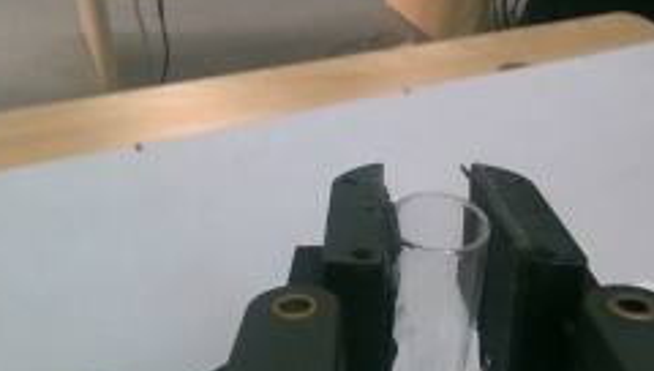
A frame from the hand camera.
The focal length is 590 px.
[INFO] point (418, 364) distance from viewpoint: 8.7 cm
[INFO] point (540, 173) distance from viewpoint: 37.8 cm
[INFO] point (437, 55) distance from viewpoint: 54.9 cm
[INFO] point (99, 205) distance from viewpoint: 32.4 cm
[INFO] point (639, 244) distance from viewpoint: 32.8 cm
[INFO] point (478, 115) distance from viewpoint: 42.9 cm
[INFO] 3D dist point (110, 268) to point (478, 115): 27.2 cm
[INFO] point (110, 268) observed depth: 28.9 cm
